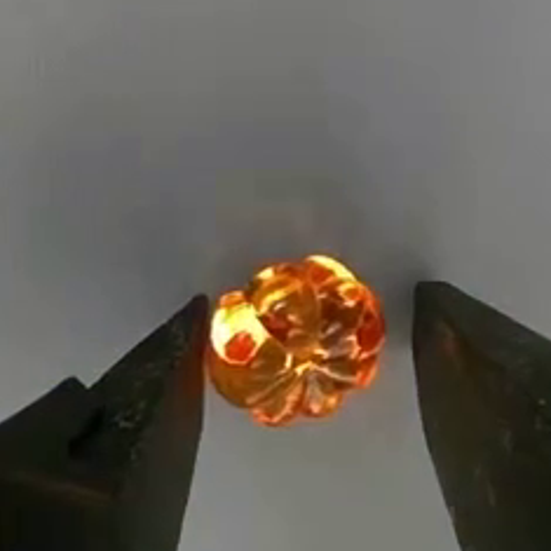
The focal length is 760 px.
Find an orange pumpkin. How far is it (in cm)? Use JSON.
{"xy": [291, 338], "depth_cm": 10.4}
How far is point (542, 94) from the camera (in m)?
0.10
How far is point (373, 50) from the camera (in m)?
0.10
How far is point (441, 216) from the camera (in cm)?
10.6
